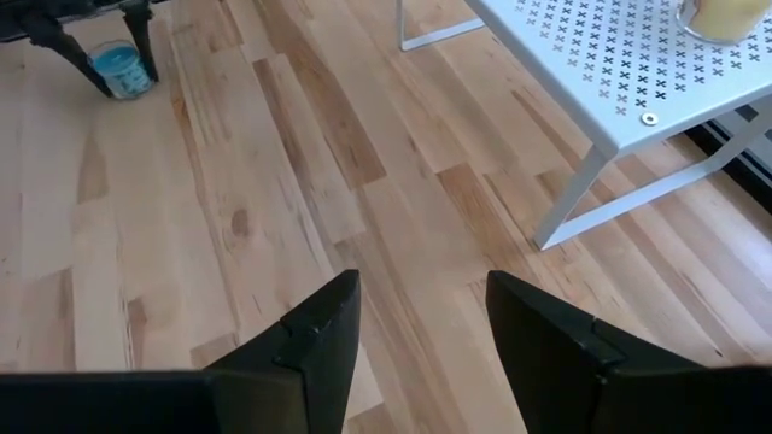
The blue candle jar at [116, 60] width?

Approximately 45 mm

